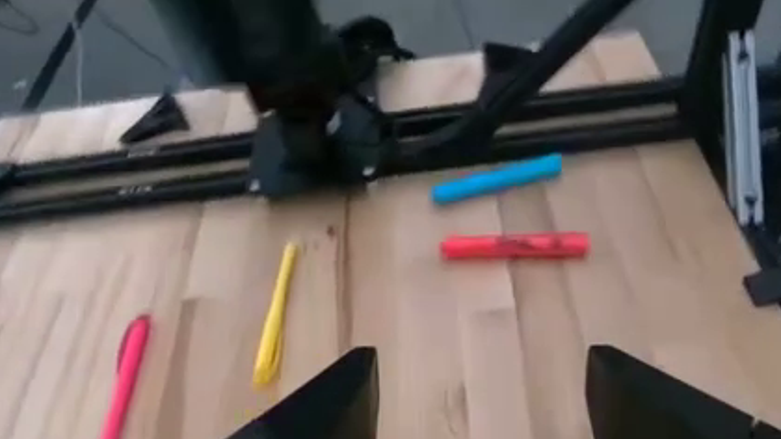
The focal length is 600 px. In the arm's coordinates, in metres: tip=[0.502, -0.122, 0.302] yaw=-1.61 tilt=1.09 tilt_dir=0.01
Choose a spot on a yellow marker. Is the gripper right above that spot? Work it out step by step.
Yellow marker: at (276, 311)
Spot straight below the gripper: below the image
Gap right in the image ≈ -0.167 m
Gap up in the image ≈ 0.246 m
Image right, in the arm's axes = (cos(yaw), sin(yaw)) = (cos(-1.61), sin(-1.61)) = (-0.039, -0.999)
Image up, in the arm's axes = (-sin(yaw), cos(yaw)) = (0.999, -0.039)
Move = gap right × image right + gap up × image up = -0.167 × (-0.039, -0.999) + 0.246 × (0.999, -0.039) = (0.252, 0.157) m
Target = tip + move = (0.502, -0.122) + (0.252, 0.157) = (0.754, 0.035) m
Distance to move = √(0.252² + 0.157²) = 0.297 m
Lined up (within 0.02 m)? 0.297 ≥ 0.02, so no
